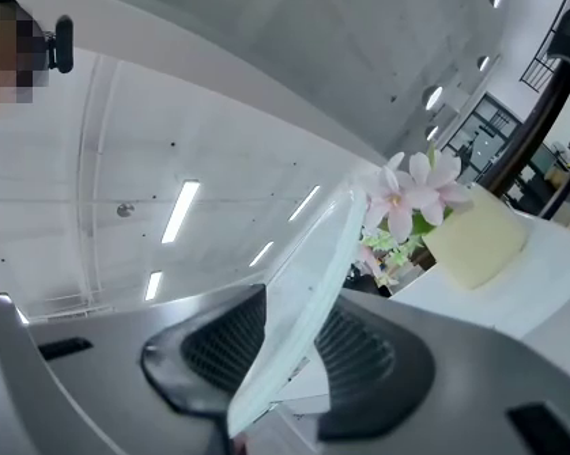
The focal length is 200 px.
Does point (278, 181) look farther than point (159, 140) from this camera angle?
Yes

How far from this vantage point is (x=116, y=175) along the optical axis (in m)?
2.004

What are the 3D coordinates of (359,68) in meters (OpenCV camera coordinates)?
(0.986, -2.034, 2.075)

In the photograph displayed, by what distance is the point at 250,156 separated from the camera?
2.926 meters

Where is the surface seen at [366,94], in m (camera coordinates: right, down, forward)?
(1.236, -1.958, 2.530)

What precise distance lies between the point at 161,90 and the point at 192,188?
1.216 m

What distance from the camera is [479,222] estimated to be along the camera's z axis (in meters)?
0.149

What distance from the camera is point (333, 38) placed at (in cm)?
159.8

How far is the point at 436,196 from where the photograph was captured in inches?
5.54

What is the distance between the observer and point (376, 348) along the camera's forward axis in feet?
0.227

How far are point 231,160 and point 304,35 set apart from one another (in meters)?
1.866

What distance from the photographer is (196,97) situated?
183.4 cm

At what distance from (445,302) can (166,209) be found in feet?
10.810

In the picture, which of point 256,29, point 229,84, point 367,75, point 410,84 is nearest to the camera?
point 229,84

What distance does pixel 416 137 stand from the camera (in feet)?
14.040

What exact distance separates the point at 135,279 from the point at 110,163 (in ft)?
8.757

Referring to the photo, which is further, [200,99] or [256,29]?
[200,99]

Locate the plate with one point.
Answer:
[305,280]
